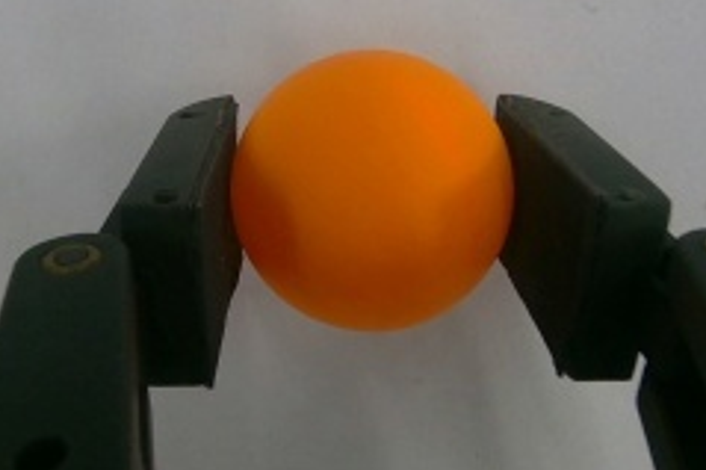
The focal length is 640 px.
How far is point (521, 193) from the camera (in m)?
0.09
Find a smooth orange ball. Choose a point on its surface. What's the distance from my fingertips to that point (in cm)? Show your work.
Where the fingertips would meet: at (371, 199), depth ≈ 11.2 cm
Smooth orange ball: at (370, 175), depth ≈ 8.7 cm
Ahead = object depth - fingertip depth = 8.7 - 11.2 = -2.5 cm
Right of the fingertips ≈ -0.2 cm
Down from the fingertips ≈ -0.5 cm
Distance = √(ahead² + right² + down²) = √((-2.5)² + (-0.2)² + (-0.5)²) = 2.6 cm
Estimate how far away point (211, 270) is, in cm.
8.1
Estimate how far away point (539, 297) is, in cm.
8.8
